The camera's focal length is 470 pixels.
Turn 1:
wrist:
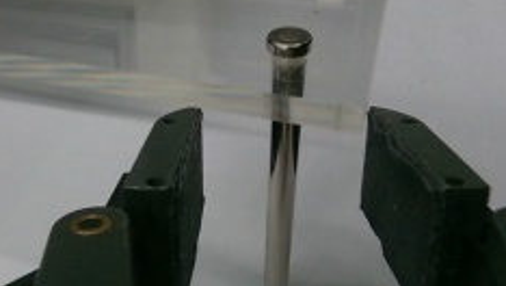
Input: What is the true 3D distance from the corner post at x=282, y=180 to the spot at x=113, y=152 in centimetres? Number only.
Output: 8.4
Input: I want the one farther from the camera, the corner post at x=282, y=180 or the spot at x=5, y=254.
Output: spot at x=5, y=254
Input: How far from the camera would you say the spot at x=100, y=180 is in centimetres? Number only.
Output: 15.0
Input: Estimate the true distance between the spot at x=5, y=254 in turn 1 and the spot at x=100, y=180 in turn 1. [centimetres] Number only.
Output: 3.4
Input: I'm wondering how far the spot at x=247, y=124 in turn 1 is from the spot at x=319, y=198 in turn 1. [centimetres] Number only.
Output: 3.6
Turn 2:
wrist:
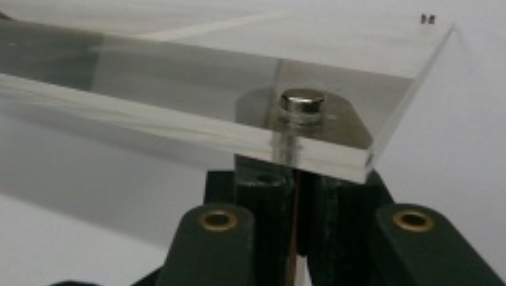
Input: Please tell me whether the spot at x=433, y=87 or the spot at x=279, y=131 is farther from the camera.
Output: spot at x=433, y=87
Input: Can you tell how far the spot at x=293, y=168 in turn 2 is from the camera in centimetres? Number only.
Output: 8.5
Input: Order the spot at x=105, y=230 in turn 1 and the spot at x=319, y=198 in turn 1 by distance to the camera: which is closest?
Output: spot at x=105, y=230 in turn 1
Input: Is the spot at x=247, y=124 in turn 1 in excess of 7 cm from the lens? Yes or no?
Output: Yes.
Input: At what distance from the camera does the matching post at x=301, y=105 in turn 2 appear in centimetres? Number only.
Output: 8.9
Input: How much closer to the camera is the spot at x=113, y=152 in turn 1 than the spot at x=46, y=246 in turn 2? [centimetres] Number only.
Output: 4.1
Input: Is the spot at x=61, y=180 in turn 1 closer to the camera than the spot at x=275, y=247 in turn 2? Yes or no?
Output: No.
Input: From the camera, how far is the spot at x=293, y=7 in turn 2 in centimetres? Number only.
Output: 31.3
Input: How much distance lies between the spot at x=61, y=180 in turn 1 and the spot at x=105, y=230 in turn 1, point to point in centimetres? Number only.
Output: 9.5
